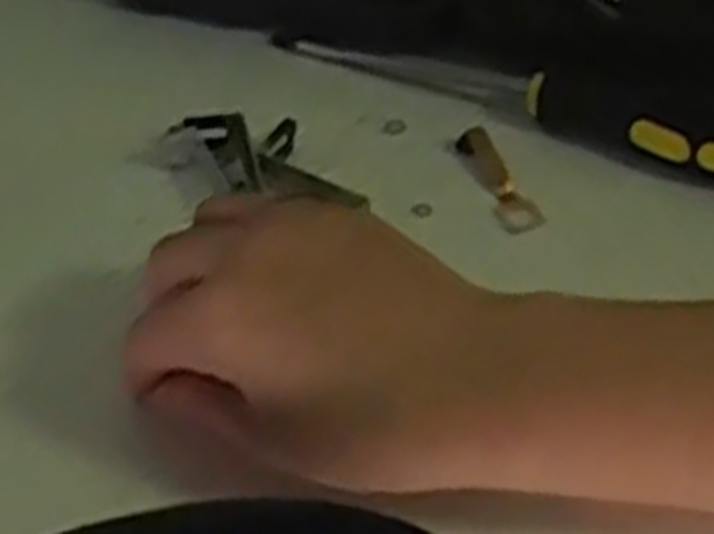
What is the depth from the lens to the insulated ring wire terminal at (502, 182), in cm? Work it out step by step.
Edges: (462, 132), (529, 230)
Physical size across the line of sight ≈ 4.4 cm
Size in pixels = sqrt((529 - 462)^2 + (230 - 132)^2) = 119 px
Focal length ≈ 1310 px
Depth = focal length * physical size / size in pixels = 1310 * 4.4 / 119 = 48.4 cm
